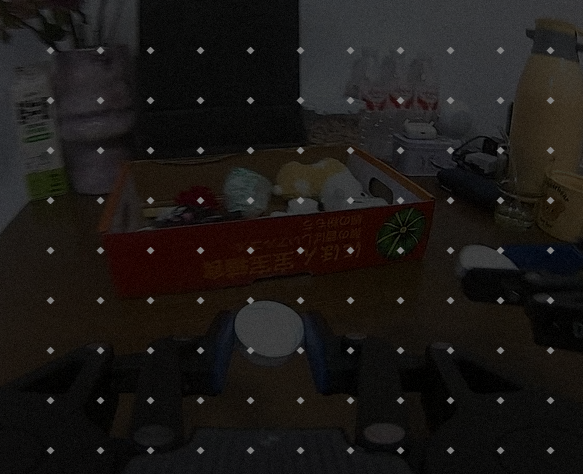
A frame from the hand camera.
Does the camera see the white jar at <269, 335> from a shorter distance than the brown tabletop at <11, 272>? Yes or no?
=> yes
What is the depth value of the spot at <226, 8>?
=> 514 millimetres
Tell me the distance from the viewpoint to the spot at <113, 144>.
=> 571 millimetres
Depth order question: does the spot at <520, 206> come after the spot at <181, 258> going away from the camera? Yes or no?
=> yes
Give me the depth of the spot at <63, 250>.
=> 425 millimetres
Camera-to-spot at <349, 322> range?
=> 328 millimetres
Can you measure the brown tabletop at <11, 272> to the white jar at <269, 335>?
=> 395 millimetres
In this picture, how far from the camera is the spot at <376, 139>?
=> 724 millimetres
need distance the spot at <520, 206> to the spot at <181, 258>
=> 450 millimetres
